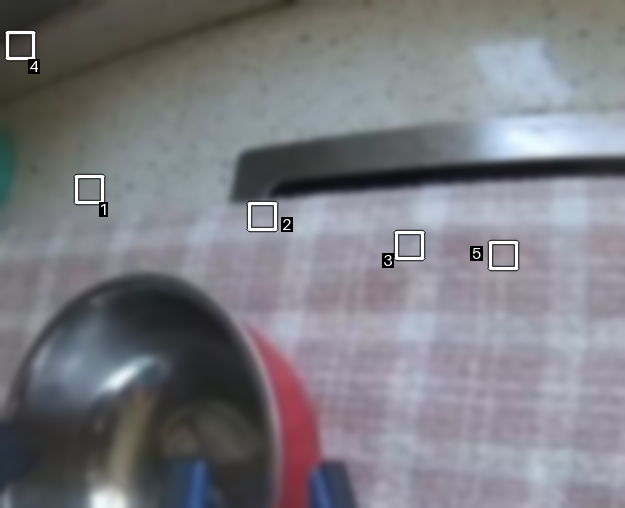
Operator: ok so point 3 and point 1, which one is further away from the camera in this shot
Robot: point 1
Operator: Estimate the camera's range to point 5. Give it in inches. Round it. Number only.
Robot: 7
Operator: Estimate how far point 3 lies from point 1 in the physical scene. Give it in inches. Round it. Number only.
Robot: 9
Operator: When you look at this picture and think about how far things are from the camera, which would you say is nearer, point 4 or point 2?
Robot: point 2
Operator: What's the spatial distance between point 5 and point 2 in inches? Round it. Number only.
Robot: 4
